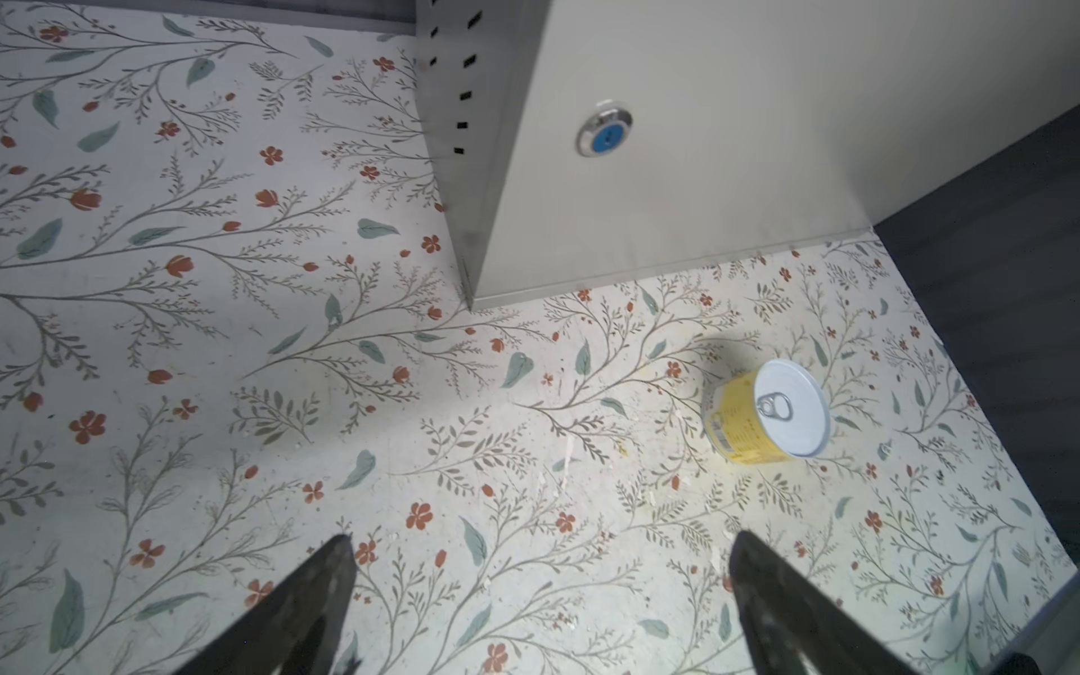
How long does the yellow can seen at [766, 418] measure from end to end? Roughly is fine. Tell me briefly.

Along its longest axis, the yellow can seen at [766, 418] measures 0.10m.

